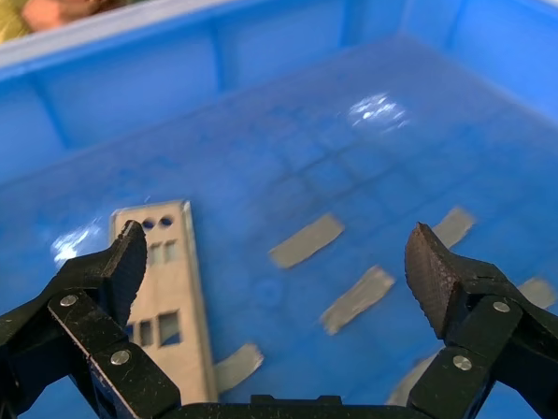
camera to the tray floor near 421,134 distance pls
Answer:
315 millimetres
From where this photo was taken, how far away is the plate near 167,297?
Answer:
218 millimetres
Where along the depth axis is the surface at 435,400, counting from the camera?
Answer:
77 millimetres
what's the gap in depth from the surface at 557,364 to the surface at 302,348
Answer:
111 millimetres
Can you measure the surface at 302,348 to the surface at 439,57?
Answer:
298 millimetres
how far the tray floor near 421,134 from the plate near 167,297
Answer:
220 millimetres
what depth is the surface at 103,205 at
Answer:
269 millimetres
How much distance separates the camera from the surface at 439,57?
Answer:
376 millimetres
